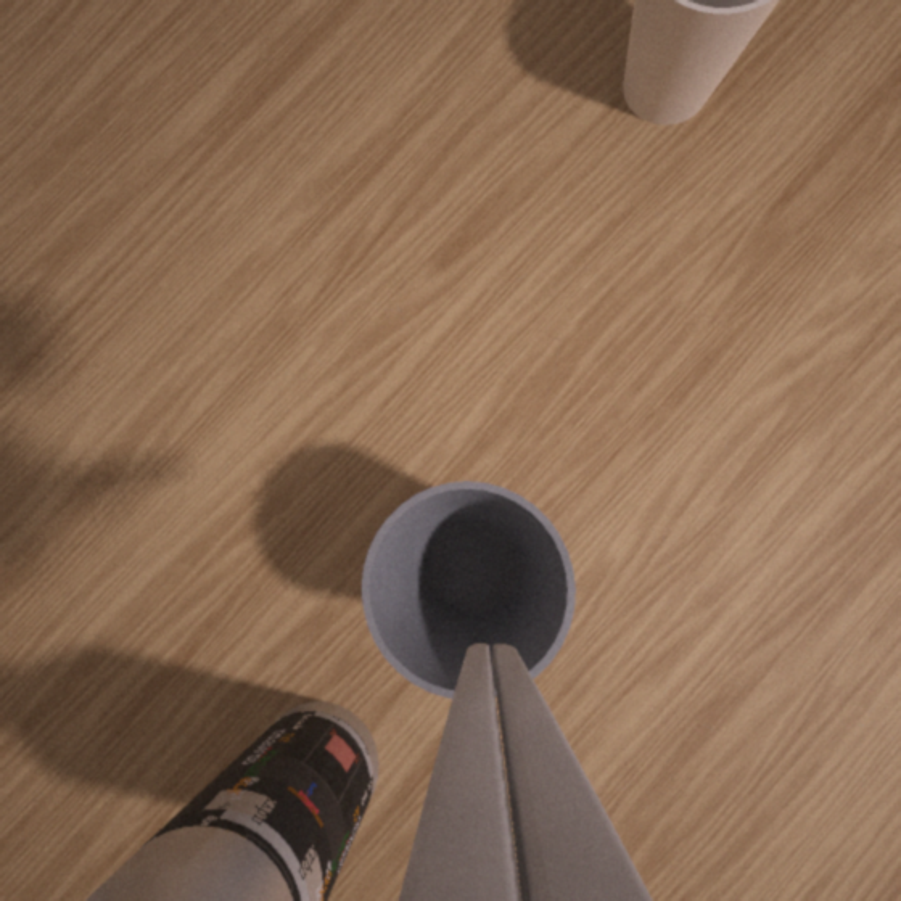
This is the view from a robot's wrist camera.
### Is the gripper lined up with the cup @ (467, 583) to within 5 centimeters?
nope

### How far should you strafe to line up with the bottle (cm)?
7.4 to the left

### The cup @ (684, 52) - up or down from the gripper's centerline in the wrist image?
up

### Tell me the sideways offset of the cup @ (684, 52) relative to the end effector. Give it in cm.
11.4 to the right

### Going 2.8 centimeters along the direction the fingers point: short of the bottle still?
yep

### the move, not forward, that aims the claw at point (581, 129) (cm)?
7.7 to the right and 17.4 up

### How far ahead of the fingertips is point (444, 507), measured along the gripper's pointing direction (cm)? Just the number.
14.5

